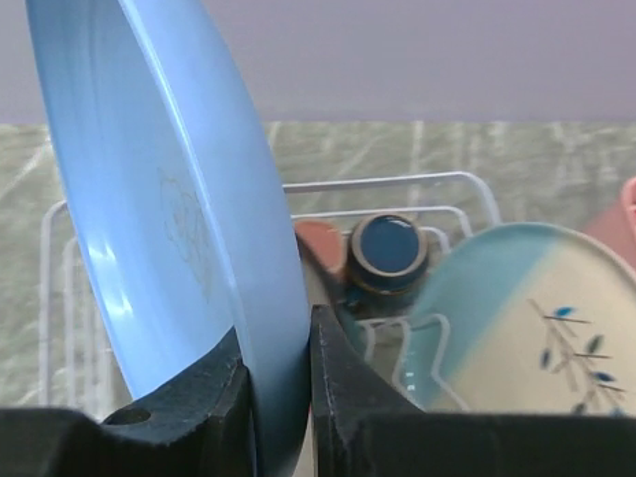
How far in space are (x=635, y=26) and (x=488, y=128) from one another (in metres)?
0.156

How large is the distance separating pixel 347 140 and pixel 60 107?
1.113 feet

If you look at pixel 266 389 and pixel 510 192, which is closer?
pixel 266 389

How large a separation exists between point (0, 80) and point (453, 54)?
39.1cm

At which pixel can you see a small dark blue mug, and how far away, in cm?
(388, 255), 37.9 cm

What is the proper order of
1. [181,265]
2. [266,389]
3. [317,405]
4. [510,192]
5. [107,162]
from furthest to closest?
1. [510,192]
2. [107,162]
3. [181,265]
4. [266,389]
5. [317,405]

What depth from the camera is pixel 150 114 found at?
0.207 m

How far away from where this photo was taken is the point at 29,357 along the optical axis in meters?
0.406

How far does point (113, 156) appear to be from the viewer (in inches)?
9.38

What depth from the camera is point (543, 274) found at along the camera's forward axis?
33.7cm

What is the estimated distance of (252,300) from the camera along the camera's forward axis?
101mm

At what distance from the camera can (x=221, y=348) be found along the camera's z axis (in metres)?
0.108

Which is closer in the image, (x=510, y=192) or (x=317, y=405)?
(x=317, y=405)

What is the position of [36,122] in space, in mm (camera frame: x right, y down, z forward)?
(-259, -106, 490)

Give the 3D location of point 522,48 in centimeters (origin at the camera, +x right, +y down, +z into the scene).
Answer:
(18.6, -17.2, 49.5)

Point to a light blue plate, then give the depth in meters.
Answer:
(154, 200), 0.219 meters

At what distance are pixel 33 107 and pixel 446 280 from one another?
1.274 feet

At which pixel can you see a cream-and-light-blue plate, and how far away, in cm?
(544, 324), 33.1 cm

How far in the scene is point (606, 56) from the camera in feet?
1.706

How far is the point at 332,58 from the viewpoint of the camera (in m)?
0.476
